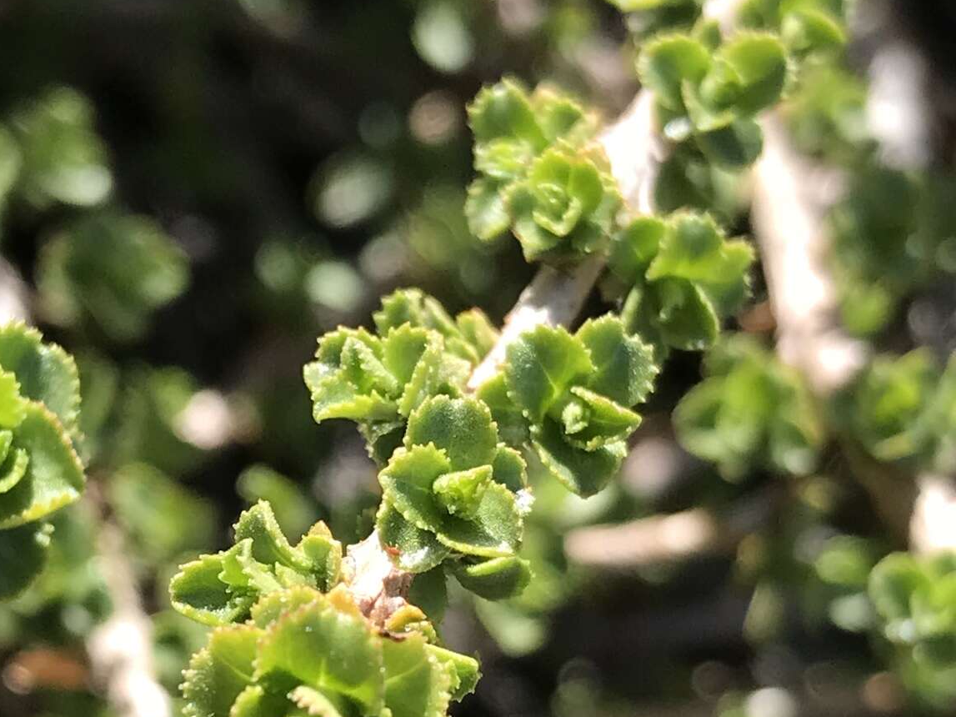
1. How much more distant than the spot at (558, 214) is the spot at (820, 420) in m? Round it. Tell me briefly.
0.04 metres more distance.
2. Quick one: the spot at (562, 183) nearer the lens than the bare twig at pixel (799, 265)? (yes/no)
Yes
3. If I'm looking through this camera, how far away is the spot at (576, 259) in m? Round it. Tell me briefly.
0.11 metres, roughly.
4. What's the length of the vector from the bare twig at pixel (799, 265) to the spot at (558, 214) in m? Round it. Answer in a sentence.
I get 0.05 metres.
